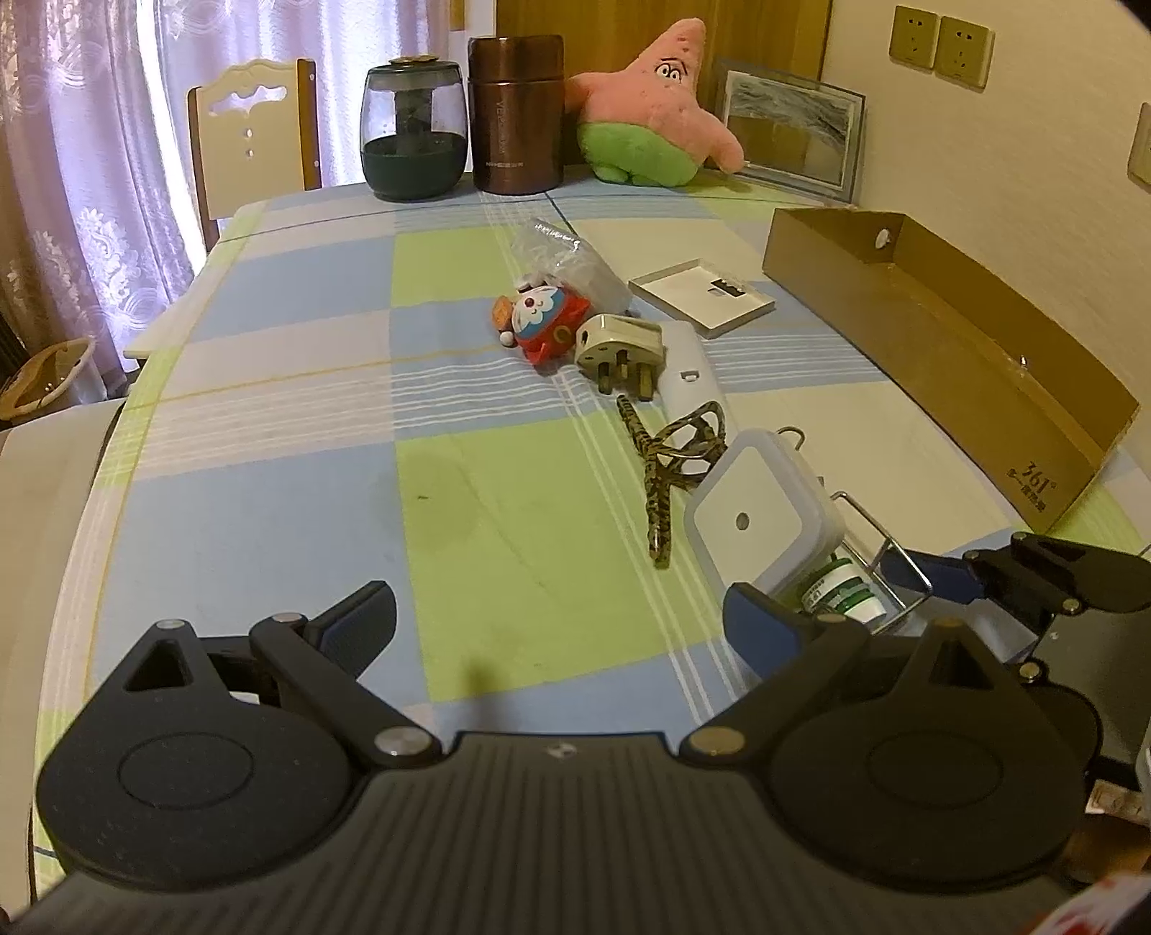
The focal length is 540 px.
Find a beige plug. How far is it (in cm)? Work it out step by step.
Location: (618, 345)
Edge pixels: (574, 347), (665, 364)
Apparent size = √((665 − 574)² + (364 − 347)²) = 93 px
True size ≈ 5.5 cm
Distance = focal length × true size ÷ apparent size = 540 × 5.5 ÷ 93 = 31.9 cm
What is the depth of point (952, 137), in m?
0.433
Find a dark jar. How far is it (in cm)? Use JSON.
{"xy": [414, 129], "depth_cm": 49.4}
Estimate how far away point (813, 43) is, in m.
0.557
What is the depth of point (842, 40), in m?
0.528
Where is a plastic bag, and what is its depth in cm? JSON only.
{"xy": [567, 265], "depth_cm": 31.0}
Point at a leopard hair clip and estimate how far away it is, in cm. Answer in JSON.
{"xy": [668, 460], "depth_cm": 27.9}
